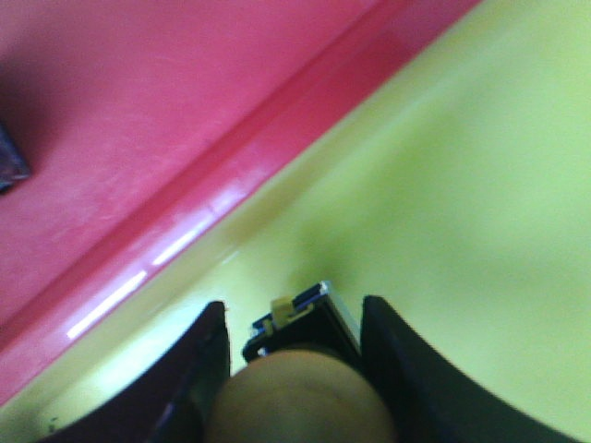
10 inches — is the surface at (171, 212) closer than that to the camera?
yes
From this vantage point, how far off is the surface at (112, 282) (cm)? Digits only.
15
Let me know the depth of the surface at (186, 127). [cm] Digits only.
17
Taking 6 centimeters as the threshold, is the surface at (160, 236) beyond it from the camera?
yes
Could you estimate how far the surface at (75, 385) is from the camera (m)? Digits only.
0.18
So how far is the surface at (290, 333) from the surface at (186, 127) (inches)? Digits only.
3
